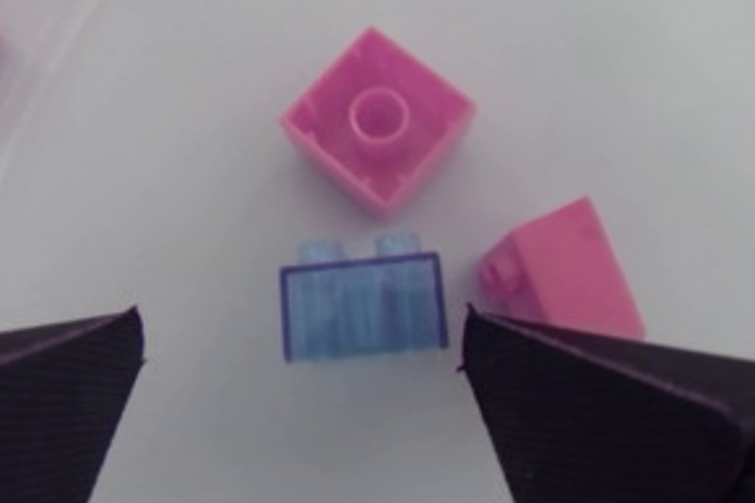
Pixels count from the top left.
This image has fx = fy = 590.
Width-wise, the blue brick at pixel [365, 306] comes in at 2 cm.
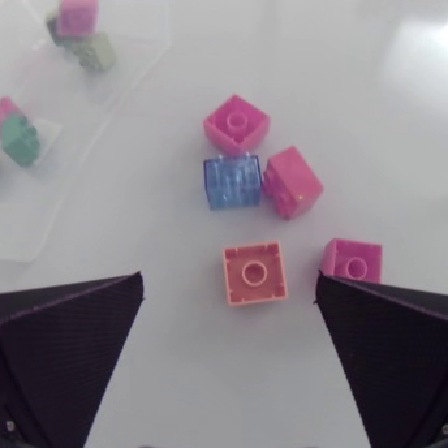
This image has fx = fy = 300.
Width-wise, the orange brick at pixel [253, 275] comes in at 3 cm.
